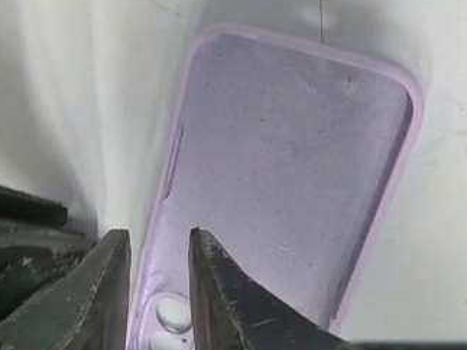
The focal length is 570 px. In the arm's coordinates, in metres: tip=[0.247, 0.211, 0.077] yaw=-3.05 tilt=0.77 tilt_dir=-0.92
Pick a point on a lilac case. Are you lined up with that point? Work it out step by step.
Lilac case: at (295, 130)
Where the gripper would land, going straight down: (238, 186)
Gap right in the image ≈ 0.020 m
Gap up in the image ≈ 0.021 m
Image right, in the arm's axes = (cos(yaw), sin(yaw)) = (cos(-3.05), sin(-3.05)) = (-0.996, -0.091)
Image up, in the arm's axes = (-sin(yaw), cos(yaw)) = (0.091, -0.996)
Move = gap right × image right + gap up × image up = 0.020 × (-0.996, -0.091) + 0.021 × (0.091, -0.996) = (-0.018, -0.023) m
Target = tip + move = (0.247, 0.211) + (-0.018, -0.023) = (0.229, 0.188) m
Length of the move = √((-0.018)² + (-0.023)²) = 0.029 m
Lined up (within 0.02 m)? 0.029 ≥ 0.02, so no
